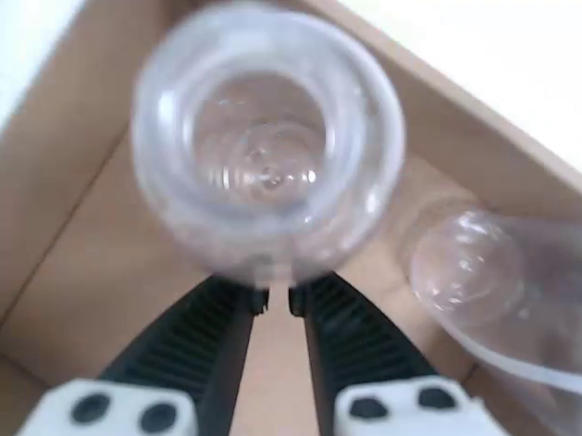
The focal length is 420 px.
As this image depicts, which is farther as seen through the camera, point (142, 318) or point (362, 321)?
point (142, 318)

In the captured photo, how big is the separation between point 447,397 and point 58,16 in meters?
0.174

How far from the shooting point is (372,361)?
3.49 inches

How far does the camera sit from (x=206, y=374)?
89mm

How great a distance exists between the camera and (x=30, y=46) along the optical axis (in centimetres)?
15.3

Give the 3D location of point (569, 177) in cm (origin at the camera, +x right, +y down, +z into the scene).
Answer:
(9.1, -1.3, 13.4)

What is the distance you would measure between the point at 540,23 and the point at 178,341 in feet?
0.575

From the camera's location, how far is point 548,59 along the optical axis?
163 millimetres

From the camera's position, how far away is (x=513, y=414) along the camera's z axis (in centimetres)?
16.4

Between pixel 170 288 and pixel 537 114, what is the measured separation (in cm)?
16.8

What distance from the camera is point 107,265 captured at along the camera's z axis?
0.606ft

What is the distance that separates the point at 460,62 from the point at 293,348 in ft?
0.449

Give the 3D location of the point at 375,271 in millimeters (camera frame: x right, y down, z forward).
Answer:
(37, 23, 181)

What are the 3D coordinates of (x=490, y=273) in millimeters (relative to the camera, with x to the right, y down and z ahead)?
(84, 23, 174)

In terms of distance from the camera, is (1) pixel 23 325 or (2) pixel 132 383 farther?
(1) pixel 23 325

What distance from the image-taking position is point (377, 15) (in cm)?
16.3

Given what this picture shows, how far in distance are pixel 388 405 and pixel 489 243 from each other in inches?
4.65

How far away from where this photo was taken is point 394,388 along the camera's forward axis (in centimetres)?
8.3

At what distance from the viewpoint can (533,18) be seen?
0.532 feet

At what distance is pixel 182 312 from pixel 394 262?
0.103 metres

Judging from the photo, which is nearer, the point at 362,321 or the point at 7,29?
the point at 362,321
